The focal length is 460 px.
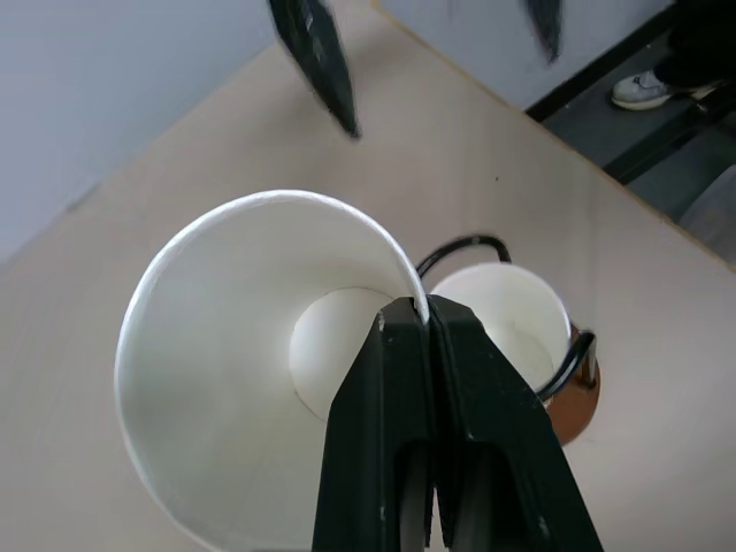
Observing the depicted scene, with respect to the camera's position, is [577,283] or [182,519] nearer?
[182,519]

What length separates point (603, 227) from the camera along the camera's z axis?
33.0cm

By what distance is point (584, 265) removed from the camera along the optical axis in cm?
32.5

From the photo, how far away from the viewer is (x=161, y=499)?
0.084 meters

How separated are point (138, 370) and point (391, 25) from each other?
0.513 metres

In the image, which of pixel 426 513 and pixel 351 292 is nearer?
pixel 426 513

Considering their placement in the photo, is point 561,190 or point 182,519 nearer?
point 182,519

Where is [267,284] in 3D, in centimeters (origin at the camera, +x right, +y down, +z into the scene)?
(-2.8, 0.2, 12.8)

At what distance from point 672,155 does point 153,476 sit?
117.6cm

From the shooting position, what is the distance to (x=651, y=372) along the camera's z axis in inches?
11.22

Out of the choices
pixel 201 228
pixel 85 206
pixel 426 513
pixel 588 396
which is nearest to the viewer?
pixel 426 513

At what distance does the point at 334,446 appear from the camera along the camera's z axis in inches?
2.46

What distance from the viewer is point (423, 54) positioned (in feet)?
1.530

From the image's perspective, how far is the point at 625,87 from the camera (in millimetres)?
1035

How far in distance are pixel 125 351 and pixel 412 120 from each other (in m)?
0.396

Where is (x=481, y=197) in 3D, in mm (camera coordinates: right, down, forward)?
(94, -67, 377)

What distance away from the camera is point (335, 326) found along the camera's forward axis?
156 millimetres

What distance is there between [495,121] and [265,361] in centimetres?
33.9

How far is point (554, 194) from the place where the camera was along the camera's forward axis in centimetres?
35.3

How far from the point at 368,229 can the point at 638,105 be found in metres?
1.189

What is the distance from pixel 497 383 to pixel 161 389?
2.80 inches

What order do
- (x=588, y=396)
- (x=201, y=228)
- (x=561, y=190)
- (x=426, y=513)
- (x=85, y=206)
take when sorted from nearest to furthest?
(x=426, y=513)
(x=201, y=228)
(x=588, y=396)
(x=561, y=190)
(x=85, y=206)

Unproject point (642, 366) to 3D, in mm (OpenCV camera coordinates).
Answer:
(176, 57, 288)
